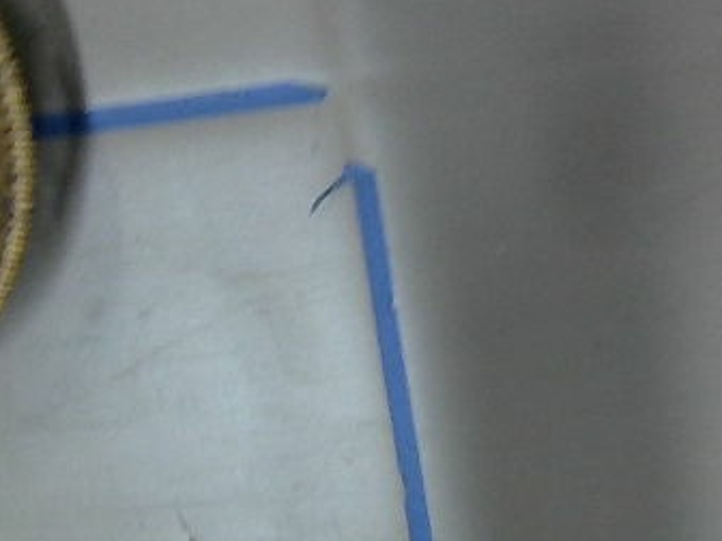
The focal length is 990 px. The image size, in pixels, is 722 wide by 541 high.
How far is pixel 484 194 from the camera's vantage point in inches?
17.32

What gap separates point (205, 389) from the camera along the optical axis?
465 millimetres

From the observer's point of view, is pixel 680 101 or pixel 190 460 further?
pixel 190 460

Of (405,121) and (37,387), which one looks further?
(37,387)

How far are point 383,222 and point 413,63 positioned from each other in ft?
0.23

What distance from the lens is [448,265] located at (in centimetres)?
44.7

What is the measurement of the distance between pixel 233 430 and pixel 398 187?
138 mm

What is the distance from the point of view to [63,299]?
1.515 ft

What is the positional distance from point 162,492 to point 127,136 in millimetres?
167

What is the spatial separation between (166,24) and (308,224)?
101mm

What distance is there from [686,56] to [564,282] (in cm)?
11.1

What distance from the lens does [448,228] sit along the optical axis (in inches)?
17.47

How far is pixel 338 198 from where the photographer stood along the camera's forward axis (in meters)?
0.44

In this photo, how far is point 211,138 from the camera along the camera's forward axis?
0.44 m

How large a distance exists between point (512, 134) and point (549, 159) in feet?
0.07

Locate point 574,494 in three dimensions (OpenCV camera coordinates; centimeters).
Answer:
(10.2, 10.7, 46.2)

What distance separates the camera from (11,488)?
48.2 centimetres

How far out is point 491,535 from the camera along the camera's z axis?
46.9 cm

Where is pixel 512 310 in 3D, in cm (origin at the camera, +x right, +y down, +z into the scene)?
(6.9, 1.8, 44.8)

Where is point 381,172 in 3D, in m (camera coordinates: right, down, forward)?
(0.009, -0.043, 0.441)

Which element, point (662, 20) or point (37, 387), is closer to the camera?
point (662, 20)
